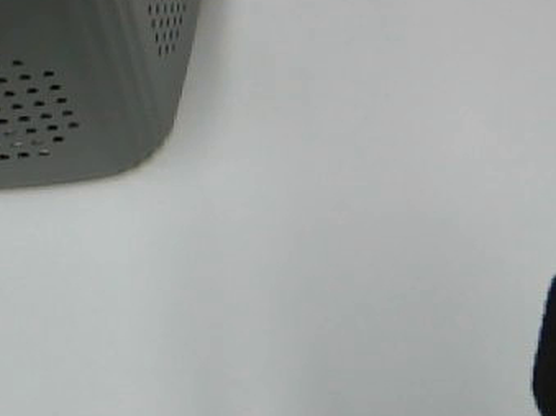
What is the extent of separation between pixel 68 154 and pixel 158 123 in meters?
0.050

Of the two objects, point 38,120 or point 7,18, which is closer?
point 7,18

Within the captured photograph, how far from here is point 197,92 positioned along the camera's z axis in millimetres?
455

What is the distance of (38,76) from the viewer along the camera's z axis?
340mm

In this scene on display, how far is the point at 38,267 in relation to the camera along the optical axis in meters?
0.405

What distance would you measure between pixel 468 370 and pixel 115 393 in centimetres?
15.5

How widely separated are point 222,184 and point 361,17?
0.138 metres

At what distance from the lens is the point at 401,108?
44.0 cm

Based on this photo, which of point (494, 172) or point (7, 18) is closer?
point (7, 18)

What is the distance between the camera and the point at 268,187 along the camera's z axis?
420mm

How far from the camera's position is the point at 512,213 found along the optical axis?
15.89 inches

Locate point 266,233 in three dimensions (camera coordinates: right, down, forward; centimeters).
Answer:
(-0.6, 1.3, 40.6)

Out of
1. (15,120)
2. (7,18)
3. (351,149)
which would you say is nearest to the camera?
(7,18)

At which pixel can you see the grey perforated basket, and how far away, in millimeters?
[10,45], 320 millimeters

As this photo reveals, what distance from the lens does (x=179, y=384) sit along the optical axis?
1.221 ft

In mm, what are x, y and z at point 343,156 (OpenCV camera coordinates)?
(34, -27, 427)

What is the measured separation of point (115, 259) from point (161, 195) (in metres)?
0.042

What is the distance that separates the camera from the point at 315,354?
37.4 centimetres
